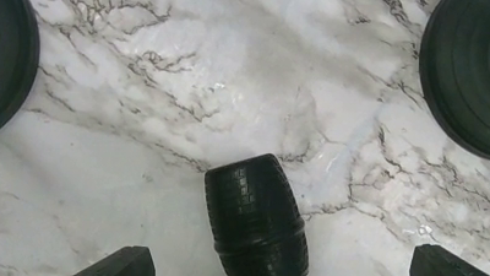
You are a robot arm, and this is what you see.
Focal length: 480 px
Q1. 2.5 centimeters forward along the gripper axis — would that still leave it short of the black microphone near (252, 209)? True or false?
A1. true

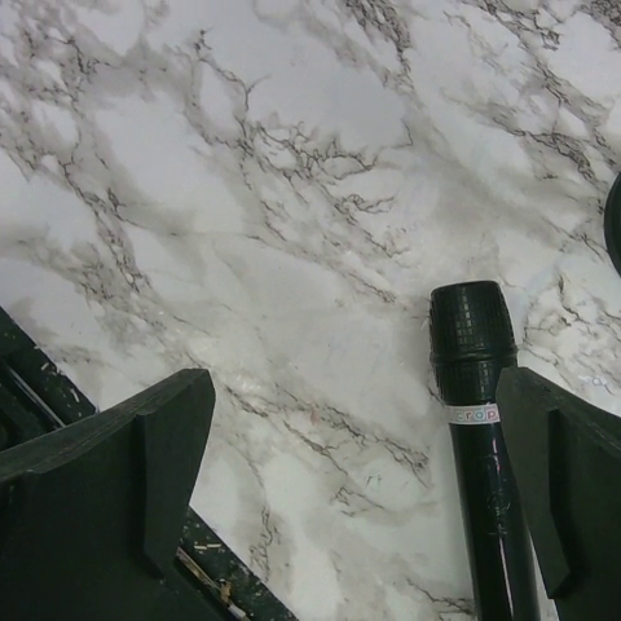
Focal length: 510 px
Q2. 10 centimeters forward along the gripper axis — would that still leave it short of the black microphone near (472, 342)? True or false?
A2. false

